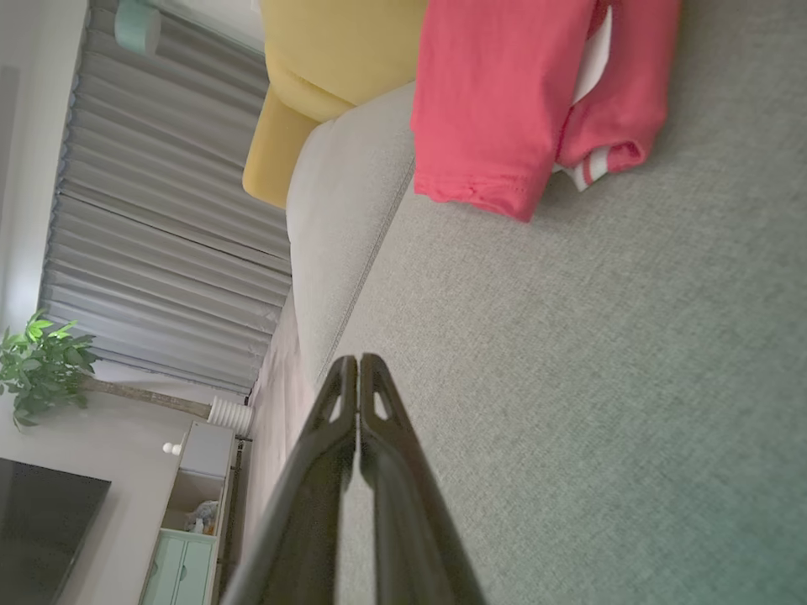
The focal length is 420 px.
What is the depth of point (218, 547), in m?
2.311
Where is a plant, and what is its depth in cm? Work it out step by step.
Position in the image: (39, 360)
Edge pixels: (31, 425), (53, 323)
Span in pixels = sqrt((53 - 31)^2 + (425 - 323)^2) = 104 px
Actual span ≈ 77.8 cm
Depth = focal length * actual span / span in pixels = 420 * 77.8 / 104 = 314.2 cm
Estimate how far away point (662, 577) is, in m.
0.113
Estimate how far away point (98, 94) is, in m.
3.051
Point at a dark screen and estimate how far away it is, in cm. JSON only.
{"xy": [0, 520], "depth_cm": 220.3}
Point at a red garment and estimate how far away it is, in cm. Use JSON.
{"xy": [504, 93], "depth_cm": 18.8}
